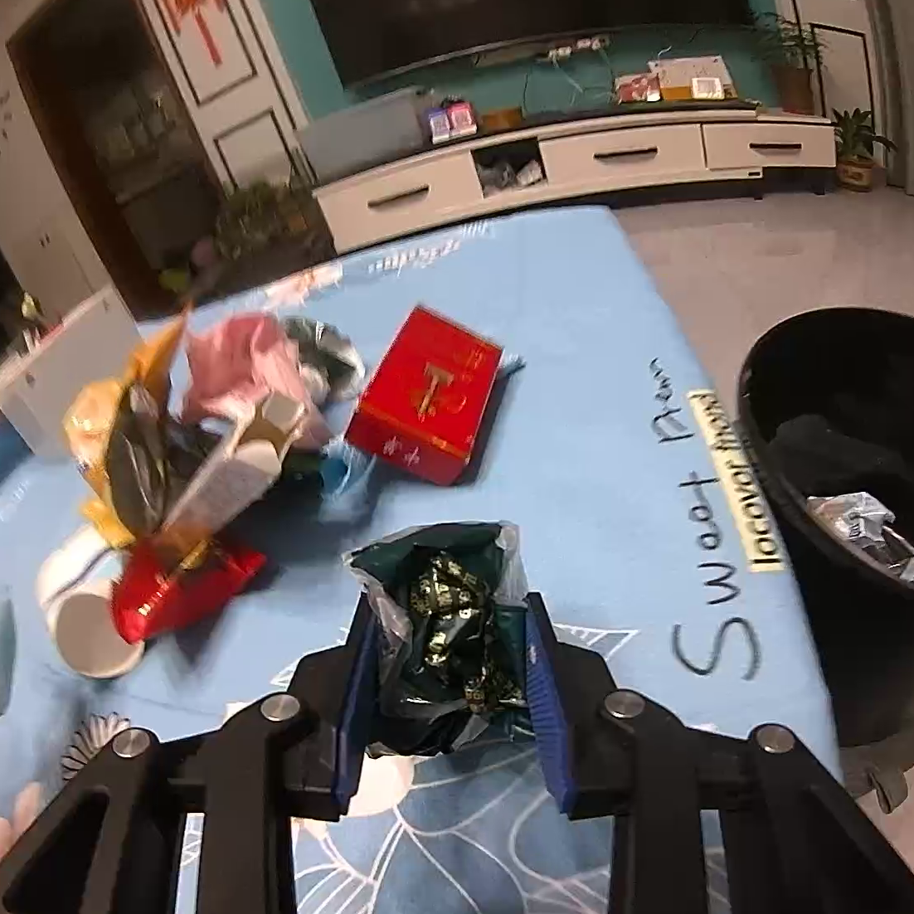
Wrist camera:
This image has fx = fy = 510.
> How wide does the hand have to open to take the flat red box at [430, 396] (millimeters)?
58
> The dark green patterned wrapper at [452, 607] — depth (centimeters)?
11.4
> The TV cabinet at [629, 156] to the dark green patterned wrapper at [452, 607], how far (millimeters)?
1874
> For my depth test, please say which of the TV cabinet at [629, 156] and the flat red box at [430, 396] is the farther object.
TV cabinet
